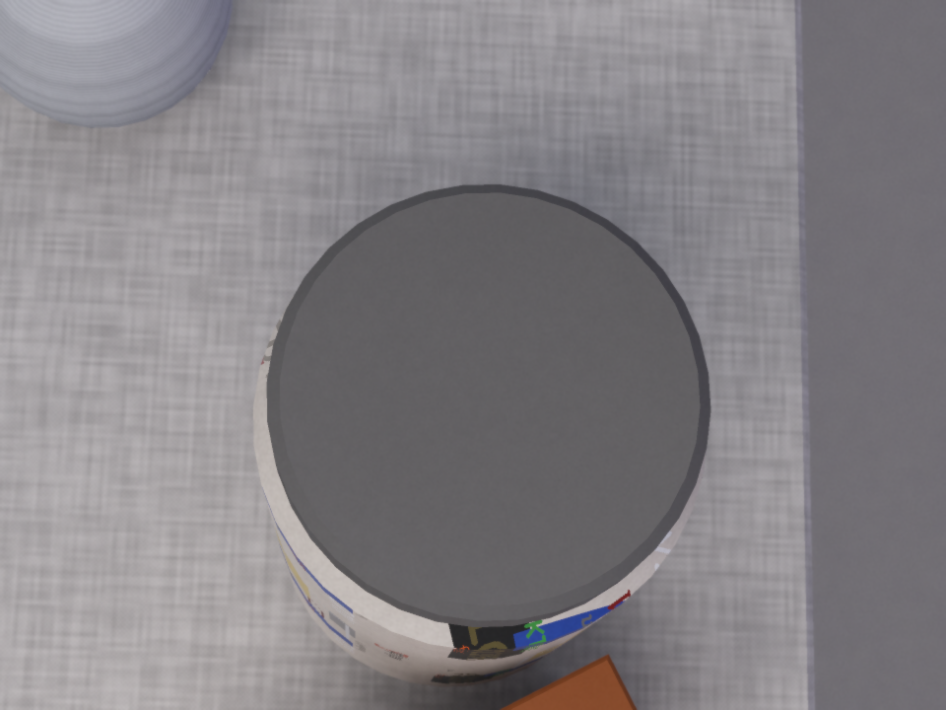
the jar near (x=478, y=430) distance to camera (m):
0.28
3D distance between pixel (x=860, y=520) and the jar near (x=478, y=430) (m):
1.12
closer one (pixel (x=503, y=532), pixel (x=395, y=128)):
pixel (x=503, y=532)
pixel (x=720, y=563) distance from lens (m):
0.41
camera-to-pixel (x=309, y=285) distance (m):
0.28
pixel (x=860, y=520) depth (m):
1.36
pixel (x=475, y=433) camera range (m):
0.28
pixel (x=503, y=532) ↔ pixel (x=304, y=317) distance (m):
0.04
